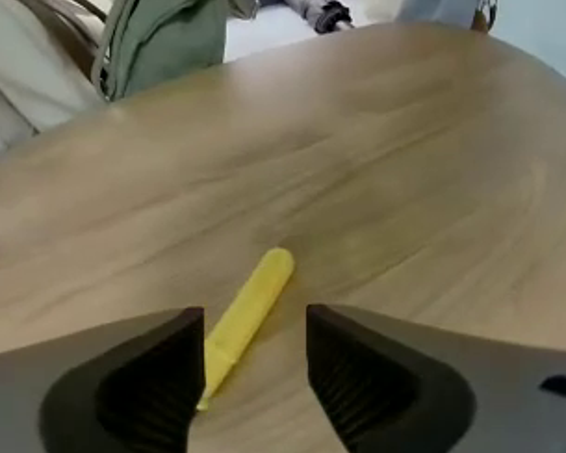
* **depth at the yellow screwdriver located at (249, 301):** 5.8 in
* **deeper of the surface at (368, 238) and the surface at (231, 314):** The surface at (368, 238)
* **the surface at (164, 258) or the surface at (30, 149) farther away:** The surface at (30, 149)
* **dist the yellow screwdriver located at (249, 301) to the surface at (231, 314):** 0.5 in
* **estimated 3D distance, the surface at (164, 258) to the surface at (312, 188):** 4.4 in
* **distance from camera to the surface at (312, 188):** 7.8 in
* **camera-to-surface at (321, 175) distance:** 8.0 in
* **distance from camera to the surface at (368, 201):** 7.6 in
